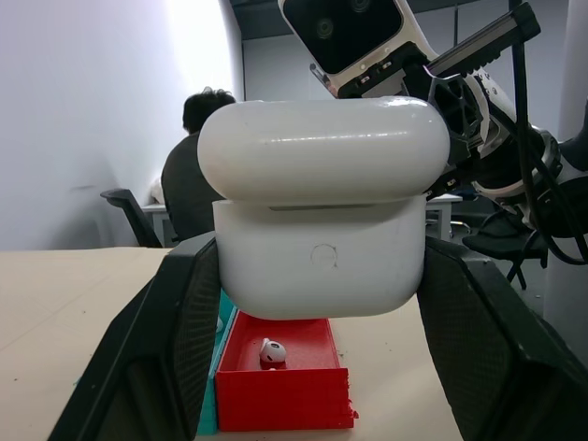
What depth would a depth sensor at the camera report for the case near (322, 215) in inches? Round it. Reply in plain English. Answer: I'd say 3 inches.
Looking at this photo, what's the depth of the surface at (240, 427) in inches? Round it. Reply in plain English. Answer: The depth is 9 inches.
From the camera, how far is the red tray near (285, 376) in inches? Round it. Reply in plain English. Answer: 8 inches from the camera.
How much is the distance from the case near (322, 215) to the red tray near (285, 376) in inches? Round it. Reply in plain English. Answer: Roughly 6 inches.
Let me know the depth of the surface at (389, 194). I need it in inches. Round it. Reply in plain English. Answer: Its depth is about 3 inches.
How far is the surface at (382, 182) from me, looking through this camera in inches? Round it. Reply in plain English. Answer: It's roughly 3 inches from the lens.
Depth reading at the surface at (243, 132) in inches? Round it. Reply in plain English. Answer: Close to 3 inches.
The surface at (389, 194) to the surface at (240, 427), how far in inches? Round it. Reply in plain English. Answer: Looks like 8 inches.
